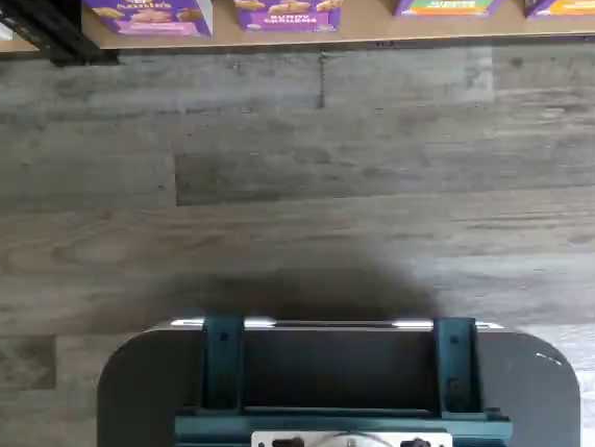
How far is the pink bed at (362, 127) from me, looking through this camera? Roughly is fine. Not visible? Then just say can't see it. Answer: can't see it
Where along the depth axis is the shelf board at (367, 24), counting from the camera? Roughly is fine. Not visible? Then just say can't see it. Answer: 93 centimeters
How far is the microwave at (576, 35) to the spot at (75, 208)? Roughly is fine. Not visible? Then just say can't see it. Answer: can't see it
